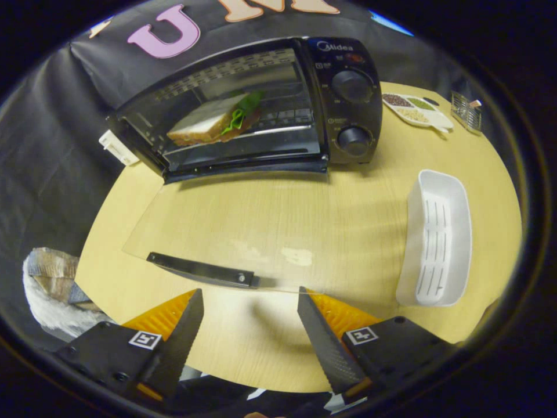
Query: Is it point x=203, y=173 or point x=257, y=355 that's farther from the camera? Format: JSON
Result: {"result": "point x=203, y=173"}
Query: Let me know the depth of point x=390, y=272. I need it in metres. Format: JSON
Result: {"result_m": 0.17}
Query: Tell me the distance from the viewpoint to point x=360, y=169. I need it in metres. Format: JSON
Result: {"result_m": 0.23}
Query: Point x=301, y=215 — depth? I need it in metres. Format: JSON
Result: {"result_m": 0.22}
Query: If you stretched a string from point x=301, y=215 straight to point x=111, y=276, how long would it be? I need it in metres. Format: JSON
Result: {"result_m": 0.38}
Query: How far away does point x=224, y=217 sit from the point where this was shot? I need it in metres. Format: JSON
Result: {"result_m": 0.25}
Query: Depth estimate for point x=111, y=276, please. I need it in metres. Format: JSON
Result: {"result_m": 0.24}
